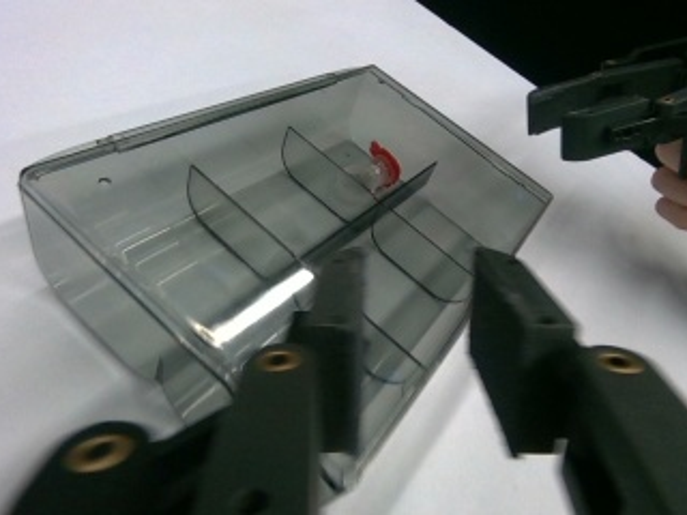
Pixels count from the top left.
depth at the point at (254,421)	61 millimetres
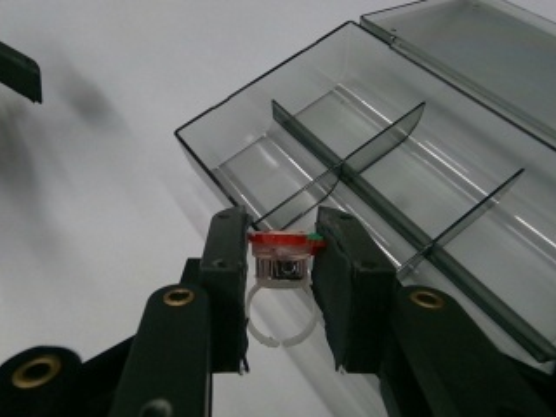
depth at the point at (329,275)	86 millimetres
